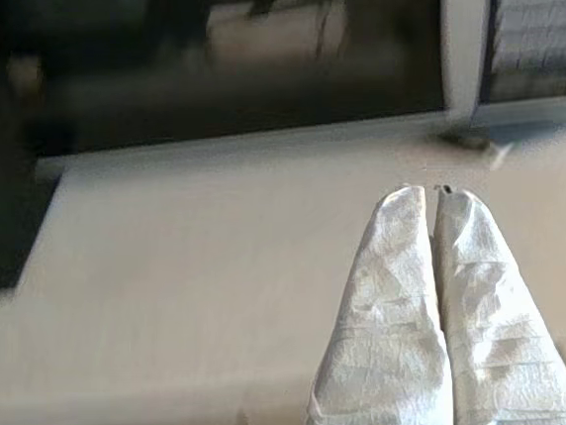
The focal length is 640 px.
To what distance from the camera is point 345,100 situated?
21.72 inches

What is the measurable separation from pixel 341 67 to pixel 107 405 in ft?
1.029

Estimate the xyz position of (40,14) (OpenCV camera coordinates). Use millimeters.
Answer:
(-176, -145, 501)

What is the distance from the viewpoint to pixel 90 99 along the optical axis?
0.550m

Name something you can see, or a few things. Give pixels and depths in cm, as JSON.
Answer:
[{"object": "pale speckled stone counter", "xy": [144, 280], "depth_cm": 50.8}, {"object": "button panel", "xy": [540, 4], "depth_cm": 49.6}]

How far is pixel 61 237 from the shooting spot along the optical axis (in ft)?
1.841

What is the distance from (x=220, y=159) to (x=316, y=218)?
0.129 metres

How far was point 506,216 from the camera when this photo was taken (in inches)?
19.92

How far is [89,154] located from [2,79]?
0.292 feet

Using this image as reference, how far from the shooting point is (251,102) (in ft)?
1.816

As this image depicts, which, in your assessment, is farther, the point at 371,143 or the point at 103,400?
the point at 371,143

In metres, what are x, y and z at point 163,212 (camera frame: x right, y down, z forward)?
(-0.100, 0.001, 0.566)

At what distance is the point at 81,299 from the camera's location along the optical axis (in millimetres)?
503

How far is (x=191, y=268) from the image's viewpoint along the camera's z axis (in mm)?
512

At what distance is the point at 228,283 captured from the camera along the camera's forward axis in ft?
1.619

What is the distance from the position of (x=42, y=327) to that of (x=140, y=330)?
0.244 feet
